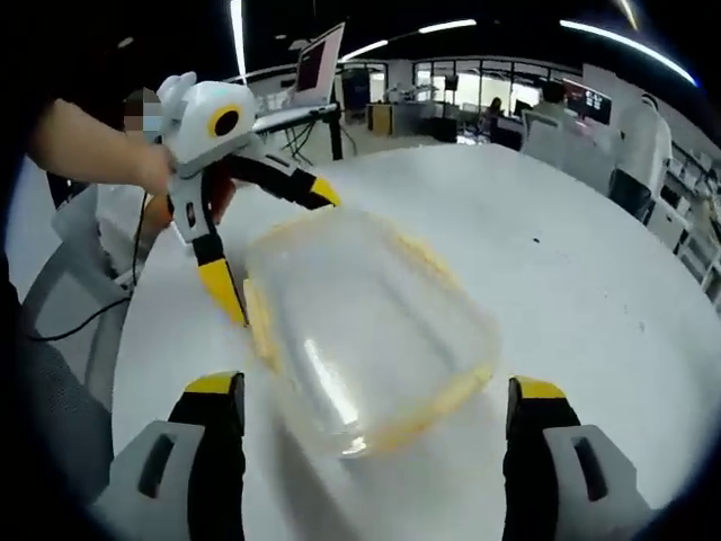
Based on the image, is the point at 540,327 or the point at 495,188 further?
the point at 495,188

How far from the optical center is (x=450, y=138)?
12.293 feet

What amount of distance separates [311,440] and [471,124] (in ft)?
16.43

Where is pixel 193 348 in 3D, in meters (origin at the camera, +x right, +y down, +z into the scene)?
(-0.173, 0.074, 0.181)

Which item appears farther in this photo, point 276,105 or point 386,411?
point 276,105

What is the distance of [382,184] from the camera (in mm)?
432

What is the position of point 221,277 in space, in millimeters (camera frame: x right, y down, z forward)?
(-100, 3, 141)

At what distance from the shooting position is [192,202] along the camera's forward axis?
14.2 cm

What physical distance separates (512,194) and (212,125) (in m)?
0.49

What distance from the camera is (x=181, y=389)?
0.483 ft

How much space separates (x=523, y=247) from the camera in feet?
0.88

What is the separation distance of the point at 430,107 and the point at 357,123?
159.7 centimetres

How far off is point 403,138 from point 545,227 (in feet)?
14.41

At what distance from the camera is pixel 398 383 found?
0.520 feet

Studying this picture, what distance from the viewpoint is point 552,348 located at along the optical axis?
16.0cm

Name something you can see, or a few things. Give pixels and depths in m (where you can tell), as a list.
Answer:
- laptop [319,62]
- grey chair [68,293]
- container [361,327]: 0.198 m

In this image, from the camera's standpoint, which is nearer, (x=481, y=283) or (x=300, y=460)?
(x=300, y=460)

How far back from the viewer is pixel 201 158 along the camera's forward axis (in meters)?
0.13
